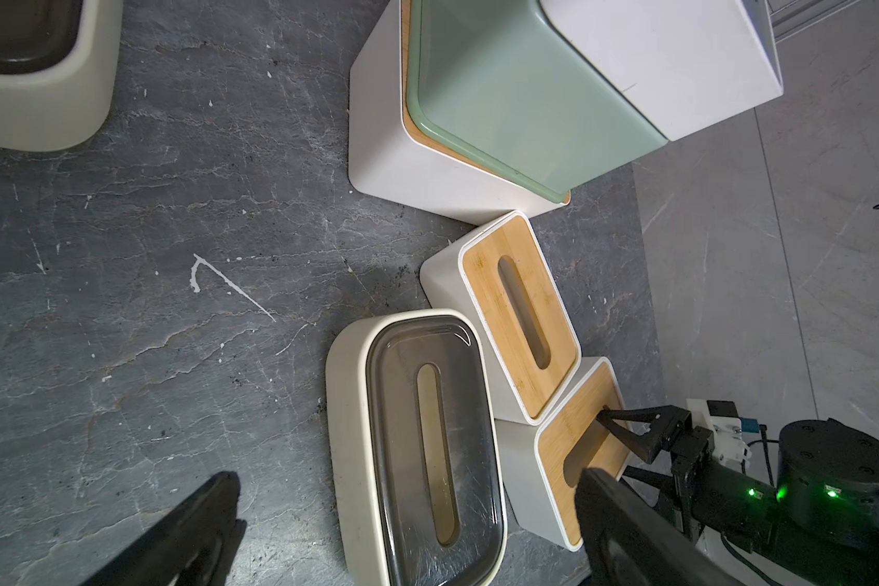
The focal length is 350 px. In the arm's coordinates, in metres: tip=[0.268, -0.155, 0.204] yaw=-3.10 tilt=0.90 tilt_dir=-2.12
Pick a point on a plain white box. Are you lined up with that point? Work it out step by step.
Plain white box: pixel (686, 55)
Going straight down, the gripper lands at: (258, 429)
Offset right in the picture ≈ 0.161 m
Offset up in the picture ≈ 0.196 m
Picture right, in the arm's axes = (cos(yaw), sin(yaw)) = (cos(-3.10), sin(-3.10)) = (-0.999, -0.042)
Picture up, in the arm's axes = (-sin(yaw), cos(yaw)) = (0.042, -0.999)
Move = offset right * picture right + offset up * picture up = 0.161 * (-0.999, -0.042) + 0.196 * (0.042, -0.999) = (-0.153, -0.203) m
Target = tip + move = (0.268, -0.155) + (-0.153, -0.203) = (0.115, -0.358) m
Length of the move = sqrt((-0.153)^2 + (-0.203)^2) = 0.254 m
Lined up (within 0.02 m)? 0.254 >= 0.02, so no
